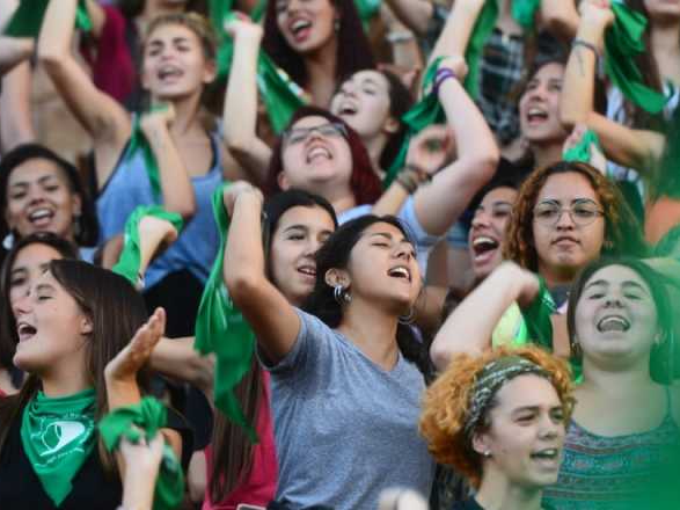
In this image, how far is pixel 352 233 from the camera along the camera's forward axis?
13033mm

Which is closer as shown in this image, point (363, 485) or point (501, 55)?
point (363, 485)

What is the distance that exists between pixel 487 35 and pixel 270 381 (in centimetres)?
573

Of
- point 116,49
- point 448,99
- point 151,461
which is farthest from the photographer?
point 116,49

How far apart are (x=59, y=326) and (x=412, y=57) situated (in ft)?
21.4

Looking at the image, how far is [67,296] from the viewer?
12.9 metres

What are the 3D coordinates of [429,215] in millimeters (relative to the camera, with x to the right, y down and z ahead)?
(296, -133, 15083)

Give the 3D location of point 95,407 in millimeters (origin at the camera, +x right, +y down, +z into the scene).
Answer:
(-669, 417, 12421)

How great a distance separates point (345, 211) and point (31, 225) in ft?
4.34

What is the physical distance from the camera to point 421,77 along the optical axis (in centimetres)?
1797

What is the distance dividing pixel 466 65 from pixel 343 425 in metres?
4.75

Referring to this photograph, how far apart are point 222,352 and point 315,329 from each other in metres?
0.31

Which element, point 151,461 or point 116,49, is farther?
point 116,49

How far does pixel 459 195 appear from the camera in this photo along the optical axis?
15036 mm

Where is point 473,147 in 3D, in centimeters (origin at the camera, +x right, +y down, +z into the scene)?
(44, -36, 1510)

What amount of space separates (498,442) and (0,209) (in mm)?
5517

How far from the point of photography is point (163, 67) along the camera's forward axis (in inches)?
704

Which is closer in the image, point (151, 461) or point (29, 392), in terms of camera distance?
point (151, 461)

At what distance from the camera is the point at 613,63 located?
16743 mm

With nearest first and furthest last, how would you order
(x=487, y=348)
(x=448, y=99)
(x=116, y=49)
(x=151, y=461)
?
(x=151, y=461) < (x=487, y=348) < (x=448, y=99) < (x=116, y=49)

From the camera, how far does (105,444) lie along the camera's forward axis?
1099 cm

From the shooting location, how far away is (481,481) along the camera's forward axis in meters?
11.6

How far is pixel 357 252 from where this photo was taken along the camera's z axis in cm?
1292
